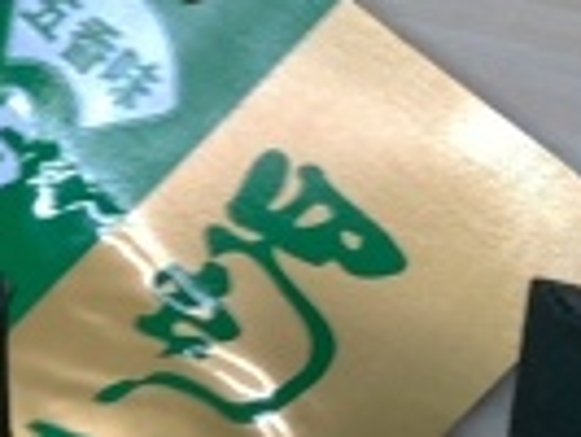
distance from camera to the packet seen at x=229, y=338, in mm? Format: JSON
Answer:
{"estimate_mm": 142}
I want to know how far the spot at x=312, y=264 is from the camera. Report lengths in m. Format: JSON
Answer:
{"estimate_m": 0.144}
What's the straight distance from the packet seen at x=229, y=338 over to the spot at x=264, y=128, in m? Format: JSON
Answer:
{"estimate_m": 0.034}
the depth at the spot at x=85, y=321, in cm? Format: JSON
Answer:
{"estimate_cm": 14.5}
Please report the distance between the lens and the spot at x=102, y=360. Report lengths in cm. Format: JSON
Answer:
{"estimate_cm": 14.3}
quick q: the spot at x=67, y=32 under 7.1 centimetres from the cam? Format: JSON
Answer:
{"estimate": false}
